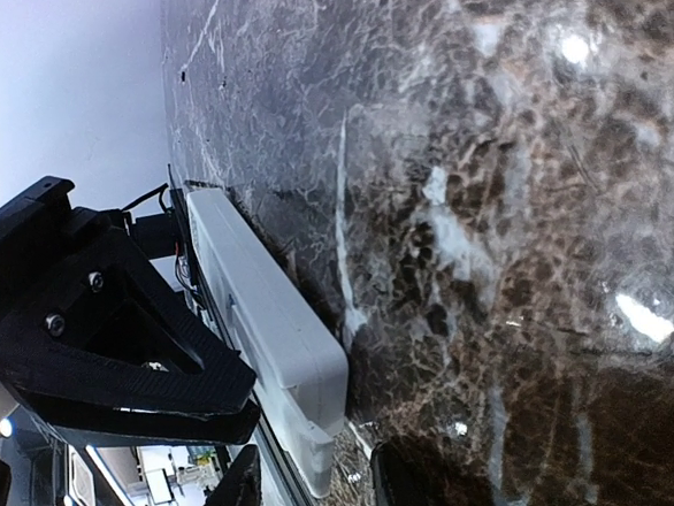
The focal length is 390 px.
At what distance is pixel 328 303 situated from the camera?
0.355 ft

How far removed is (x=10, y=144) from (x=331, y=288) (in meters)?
0.726

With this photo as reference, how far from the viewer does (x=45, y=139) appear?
0.537 meters

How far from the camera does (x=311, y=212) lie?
0.108m

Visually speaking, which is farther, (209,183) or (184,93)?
(184,93)

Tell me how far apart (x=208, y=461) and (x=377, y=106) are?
3546 mm

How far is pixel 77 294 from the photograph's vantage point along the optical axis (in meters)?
0.107

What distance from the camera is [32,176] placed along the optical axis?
0.552m

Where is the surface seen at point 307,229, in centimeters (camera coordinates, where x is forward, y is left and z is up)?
(11.3, 0.8, 0.7)

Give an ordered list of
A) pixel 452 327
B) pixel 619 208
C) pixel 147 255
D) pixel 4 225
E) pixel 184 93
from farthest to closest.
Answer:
pixel 147 255 > pixel 184 93 > pixel 4 225 > pixel 452 327 > pixel 619 208

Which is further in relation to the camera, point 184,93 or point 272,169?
point 184,93

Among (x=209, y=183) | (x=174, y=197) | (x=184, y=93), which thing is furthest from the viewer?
(x=174, y=197)

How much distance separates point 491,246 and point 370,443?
2.84 inches

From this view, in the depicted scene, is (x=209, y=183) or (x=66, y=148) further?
(x=66, y=148)

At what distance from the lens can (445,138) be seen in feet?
0.184

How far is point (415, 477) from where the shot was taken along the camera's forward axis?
0.081 metres

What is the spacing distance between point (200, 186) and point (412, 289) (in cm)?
26.5

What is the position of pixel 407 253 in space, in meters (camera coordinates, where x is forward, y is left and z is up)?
(0.071, -0.013, 0.000)

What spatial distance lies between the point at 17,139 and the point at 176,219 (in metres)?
0.367

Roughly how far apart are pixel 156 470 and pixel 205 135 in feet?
11.938

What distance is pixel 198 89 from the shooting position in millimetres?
247

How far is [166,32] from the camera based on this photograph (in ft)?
1.405

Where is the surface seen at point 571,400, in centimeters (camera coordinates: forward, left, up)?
(4.2, -3.0, -1.9)
